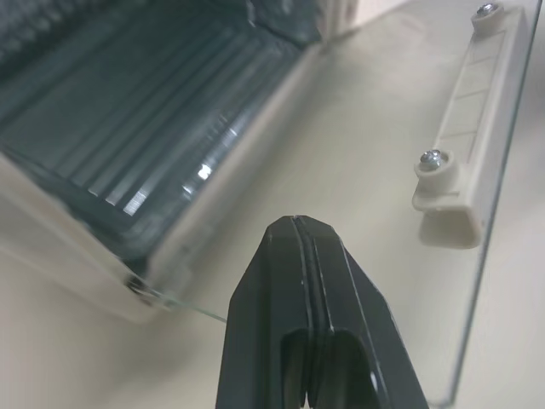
1. Estimate the distance between the camera and the point at (403, 21).
Maybe 34.9 cm.
2. Estimate depth: the point at (337, 309).
Its depth is about 6.1 cm.
3. Between the point at (315, 322) and the point at (373, 65), how much farther out is the latter?
The point at (373, 65) sits 25.5 cm further back.
